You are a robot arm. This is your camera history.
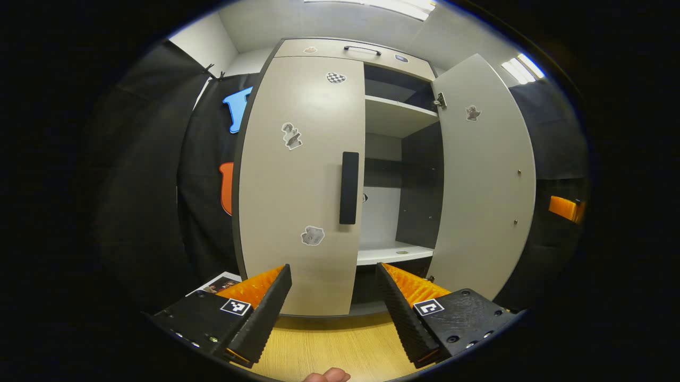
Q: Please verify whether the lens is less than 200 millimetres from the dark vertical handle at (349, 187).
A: No
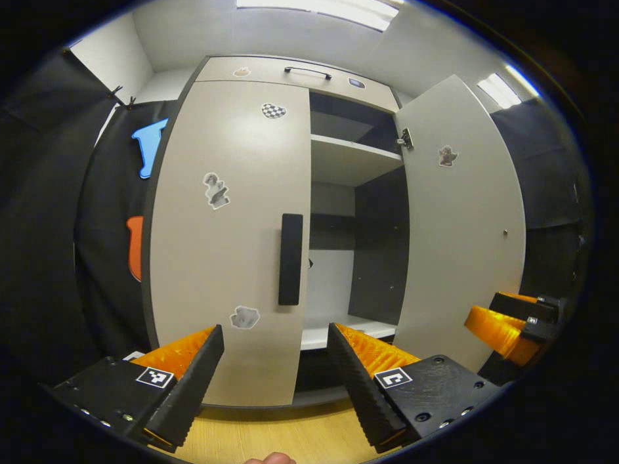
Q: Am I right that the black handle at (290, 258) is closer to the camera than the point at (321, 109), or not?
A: Yes
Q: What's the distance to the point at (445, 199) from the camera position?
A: About 317 millimetres
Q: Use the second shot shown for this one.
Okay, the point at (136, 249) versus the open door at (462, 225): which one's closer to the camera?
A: The open door at (462, 225)
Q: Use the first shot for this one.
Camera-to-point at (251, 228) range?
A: About 291 millimetres
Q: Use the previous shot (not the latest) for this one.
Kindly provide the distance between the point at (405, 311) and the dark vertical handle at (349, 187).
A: About 240 millimetres
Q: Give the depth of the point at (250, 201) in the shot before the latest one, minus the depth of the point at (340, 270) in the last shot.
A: -360 millimetres
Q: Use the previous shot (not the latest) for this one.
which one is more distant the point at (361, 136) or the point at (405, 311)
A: The point at (361, 136)
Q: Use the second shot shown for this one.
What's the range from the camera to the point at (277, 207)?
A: About 305 millimetres
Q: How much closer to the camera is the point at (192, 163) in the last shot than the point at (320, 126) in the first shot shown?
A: 41 millimetres
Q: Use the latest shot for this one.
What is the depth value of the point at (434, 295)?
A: About 328 millimetres
